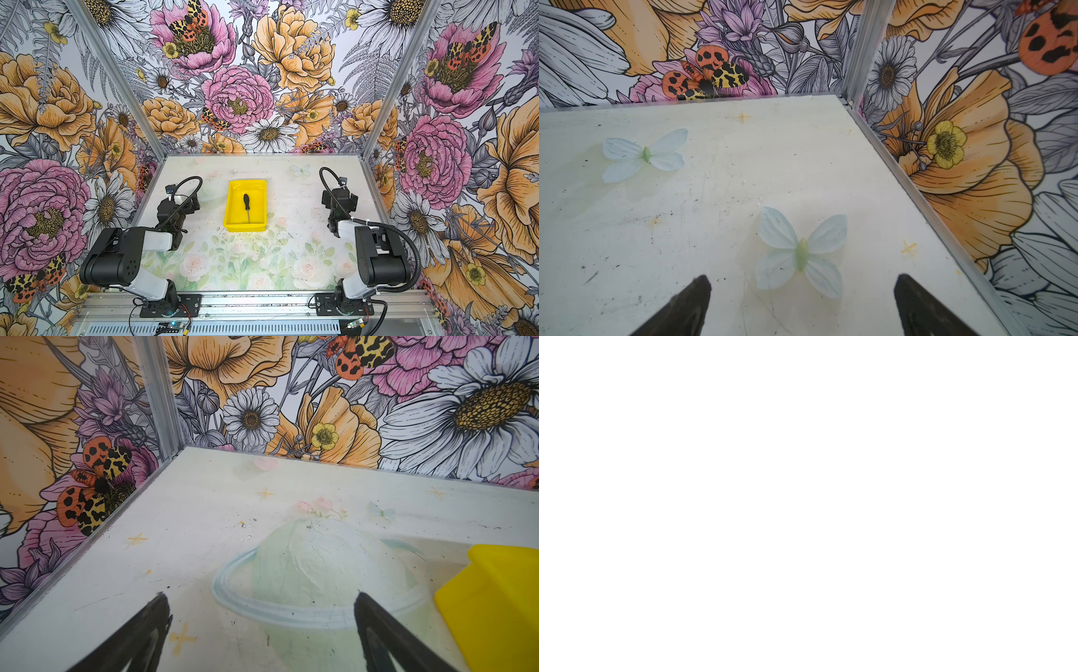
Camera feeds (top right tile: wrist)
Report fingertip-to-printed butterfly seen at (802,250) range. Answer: ~11.1cm.
